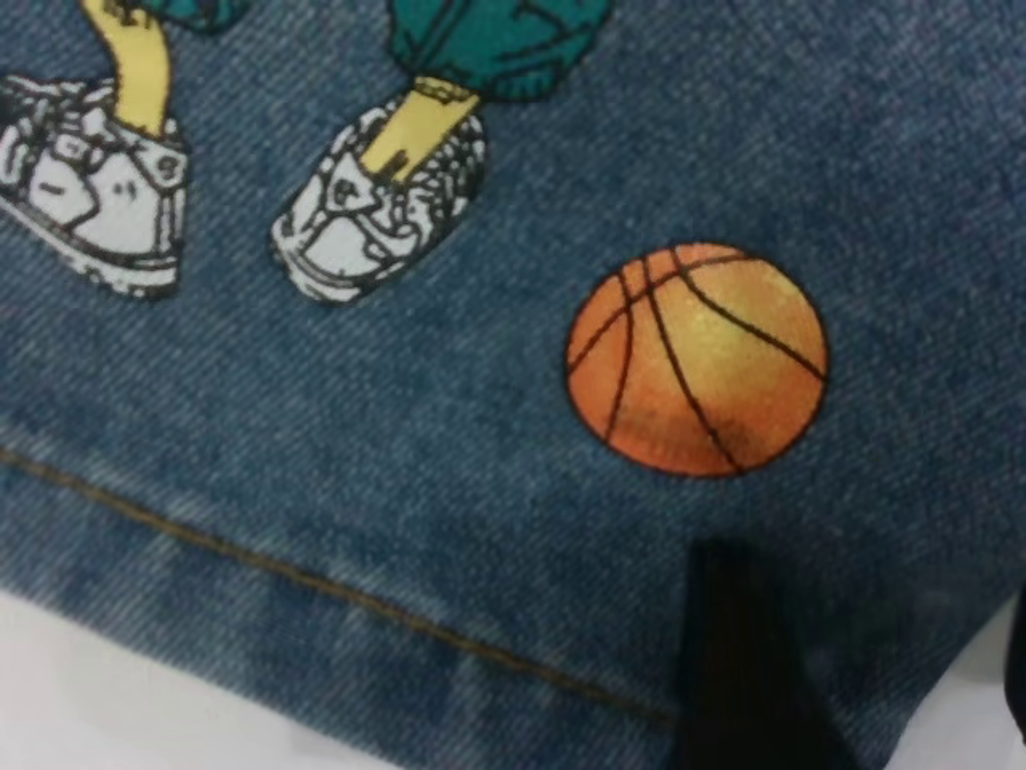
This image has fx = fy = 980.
**Question:** More than 5 centimetres wide: is that true of the ball?
**Answer:** no

